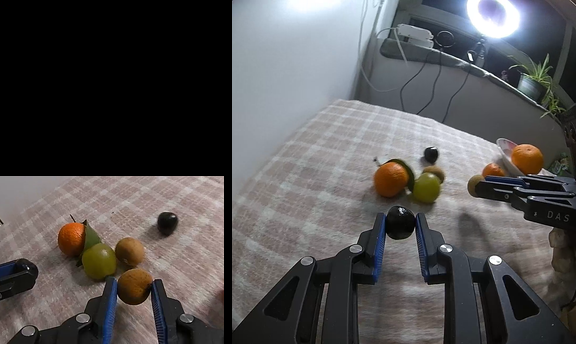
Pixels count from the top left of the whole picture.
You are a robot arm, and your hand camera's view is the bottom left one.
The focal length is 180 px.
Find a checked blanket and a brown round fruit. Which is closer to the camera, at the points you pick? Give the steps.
Checked blanket: pixel (189, 195), depth ≈ 22.8 cm
Brown round fruit: pixel (134, 286), depth ≈ 11.5 cm
Compare the depths: 11.5 < 22.8
Closer: brown round fruit
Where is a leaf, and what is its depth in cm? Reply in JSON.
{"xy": [91, 236], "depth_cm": 17.7}
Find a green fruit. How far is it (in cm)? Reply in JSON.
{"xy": [99, 262], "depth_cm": 15.6}
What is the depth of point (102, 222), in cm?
21.9
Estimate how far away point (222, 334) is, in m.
0.067
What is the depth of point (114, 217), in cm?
22.2
